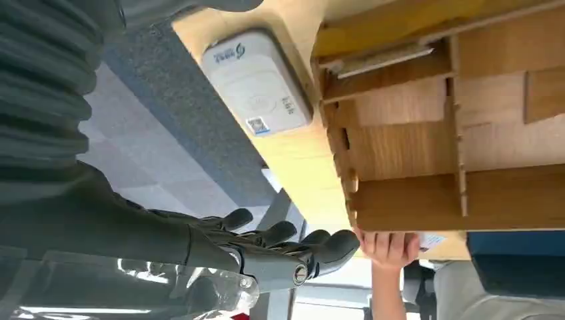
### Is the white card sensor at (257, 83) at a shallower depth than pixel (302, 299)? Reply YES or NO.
YES

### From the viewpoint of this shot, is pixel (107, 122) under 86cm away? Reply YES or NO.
NO

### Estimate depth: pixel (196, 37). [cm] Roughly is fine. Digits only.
31

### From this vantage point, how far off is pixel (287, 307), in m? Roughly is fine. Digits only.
1.44

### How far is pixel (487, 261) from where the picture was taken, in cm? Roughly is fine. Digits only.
45

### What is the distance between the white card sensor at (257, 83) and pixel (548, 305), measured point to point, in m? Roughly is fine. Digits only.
0.91

